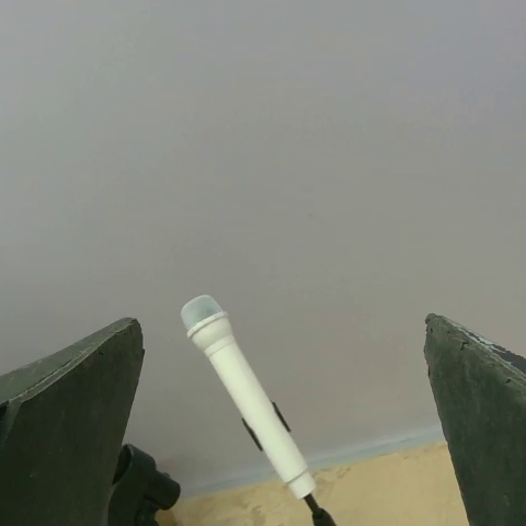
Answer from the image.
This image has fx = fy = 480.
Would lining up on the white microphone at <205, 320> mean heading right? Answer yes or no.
no
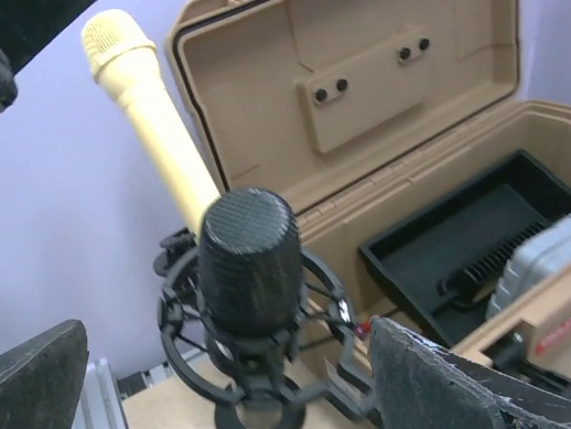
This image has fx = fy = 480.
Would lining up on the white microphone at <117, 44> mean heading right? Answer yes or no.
no
